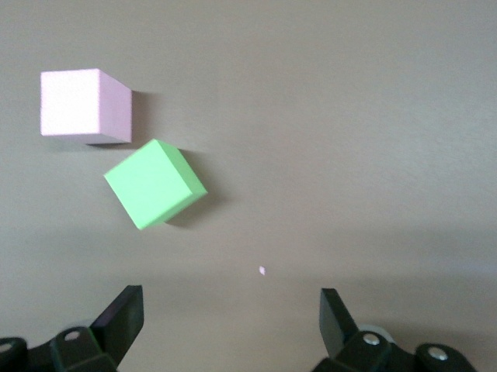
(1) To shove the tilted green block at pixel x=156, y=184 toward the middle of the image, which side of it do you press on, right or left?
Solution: left
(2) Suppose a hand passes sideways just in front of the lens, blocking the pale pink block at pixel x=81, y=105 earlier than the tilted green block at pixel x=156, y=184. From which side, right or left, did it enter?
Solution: left
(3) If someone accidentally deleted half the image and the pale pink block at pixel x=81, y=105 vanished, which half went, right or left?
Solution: left
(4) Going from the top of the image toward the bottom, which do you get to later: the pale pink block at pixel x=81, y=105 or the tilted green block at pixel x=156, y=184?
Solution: the tilted green block
